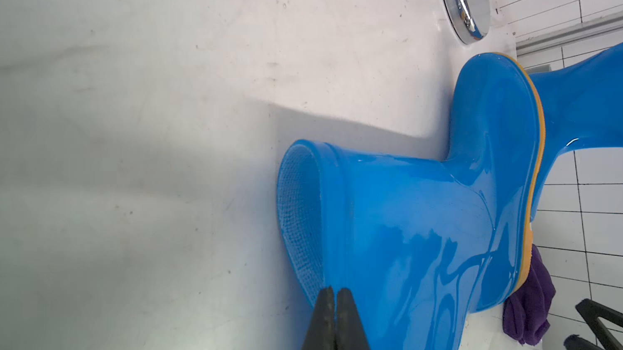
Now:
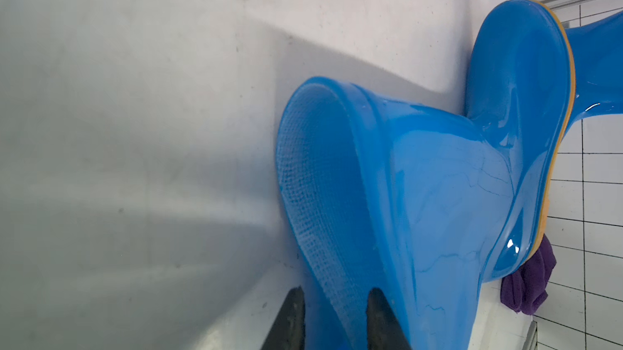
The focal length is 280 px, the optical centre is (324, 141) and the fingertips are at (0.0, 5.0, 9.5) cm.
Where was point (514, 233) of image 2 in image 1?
[498, 264]
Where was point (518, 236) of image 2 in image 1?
[504, 267]
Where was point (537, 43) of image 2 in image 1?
[505, 91]
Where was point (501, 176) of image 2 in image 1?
[476, 211]
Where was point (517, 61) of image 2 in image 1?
[488, 108]
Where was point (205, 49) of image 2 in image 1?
[238, 122]
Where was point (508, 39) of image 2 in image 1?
[479, 88]
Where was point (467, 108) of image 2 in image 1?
[449, 149]
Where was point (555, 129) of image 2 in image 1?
[528, 166]
